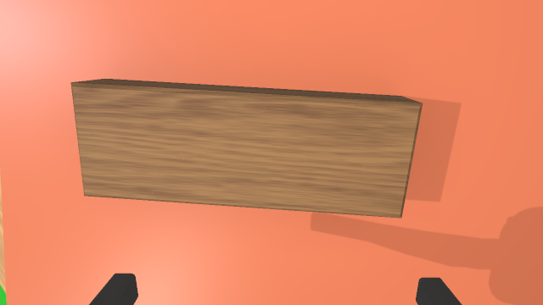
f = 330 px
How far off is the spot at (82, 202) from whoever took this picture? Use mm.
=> Looks like 169 mm.
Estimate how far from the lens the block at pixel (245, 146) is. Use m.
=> I'd say 0.128 m.
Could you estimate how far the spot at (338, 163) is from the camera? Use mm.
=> Maybe 128 mm.
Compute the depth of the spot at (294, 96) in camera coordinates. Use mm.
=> The depth is 123 mm.
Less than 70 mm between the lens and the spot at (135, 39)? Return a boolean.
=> False
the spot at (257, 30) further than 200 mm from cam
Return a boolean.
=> False
